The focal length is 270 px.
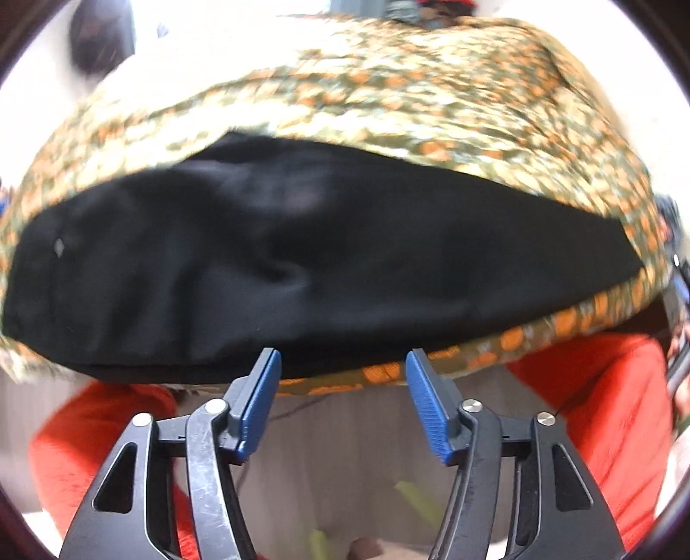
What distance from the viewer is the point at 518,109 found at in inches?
20.72

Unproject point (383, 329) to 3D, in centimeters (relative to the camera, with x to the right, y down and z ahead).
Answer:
(3.2, 3.4, 19.7)

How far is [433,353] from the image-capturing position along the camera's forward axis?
0.207m

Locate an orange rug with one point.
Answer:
(604, 409)

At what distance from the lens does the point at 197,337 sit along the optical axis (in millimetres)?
167

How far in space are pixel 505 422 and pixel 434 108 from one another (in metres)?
0.540

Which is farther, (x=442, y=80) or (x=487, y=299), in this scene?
(x=442, y=80)

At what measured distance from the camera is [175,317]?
0.168 metres

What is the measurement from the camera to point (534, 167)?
0.357m

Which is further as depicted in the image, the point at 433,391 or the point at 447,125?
the point at 447,125

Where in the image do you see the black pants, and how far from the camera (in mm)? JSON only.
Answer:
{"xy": [302, 259], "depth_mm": 204}

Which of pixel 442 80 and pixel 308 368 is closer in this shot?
pixel 308 368

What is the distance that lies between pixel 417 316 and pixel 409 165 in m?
0.186

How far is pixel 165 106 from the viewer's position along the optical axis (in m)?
0.331

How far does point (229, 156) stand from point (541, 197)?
436mm

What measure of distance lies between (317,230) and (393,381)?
0.142 metres

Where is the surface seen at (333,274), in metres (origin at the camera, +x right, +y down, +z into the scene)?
(-0.006, -0.008, 0.203)

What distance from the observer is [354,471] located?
52.4cm

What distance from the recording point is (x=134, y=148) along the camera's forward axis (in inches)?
10.89
